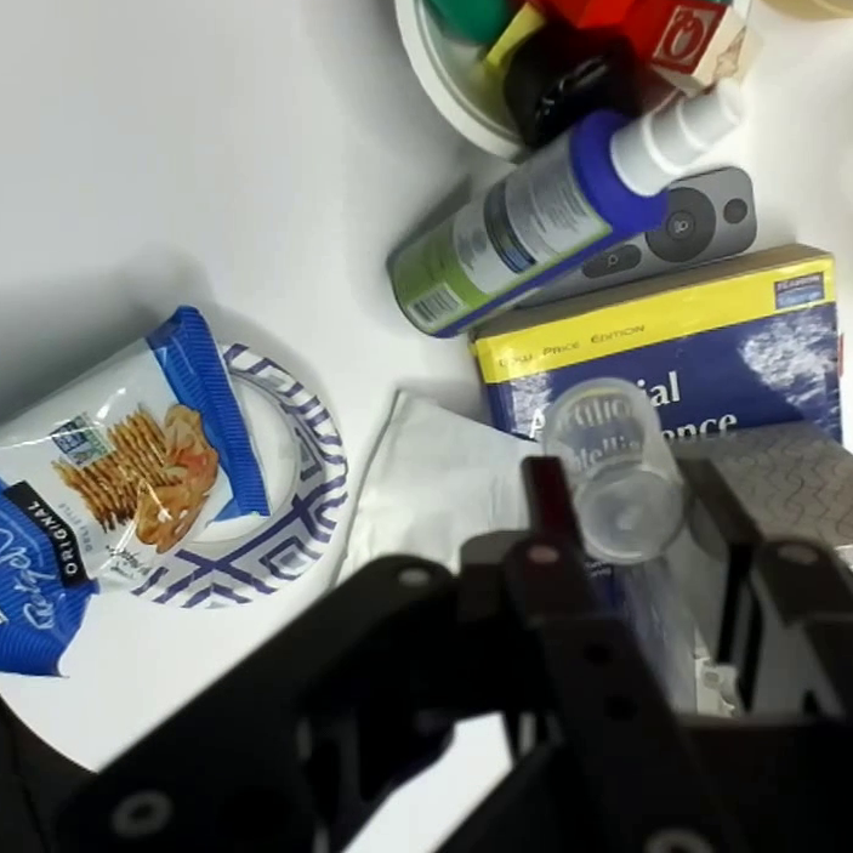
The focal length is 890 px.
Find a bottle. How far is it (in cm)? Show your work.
Pixel: (579, 199)
Opposite edges: (543, 149), (598, 252)
Size in pixels = sqrt((598 - 543)^2 + (252 - 149)^2) = 117 px
Physical size ≈ 4.4 cm
Distance from the camera = focal length * physical size / size in pixels = 890 * 4.4 / 117 = 33.5 cm
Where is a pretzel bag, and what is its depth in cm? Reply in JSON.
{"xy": [45, 515], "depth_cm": 41.6}
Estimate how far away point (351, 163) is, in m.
0.44
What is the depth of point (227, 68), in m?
0.42
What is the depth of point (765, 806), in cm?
8.4
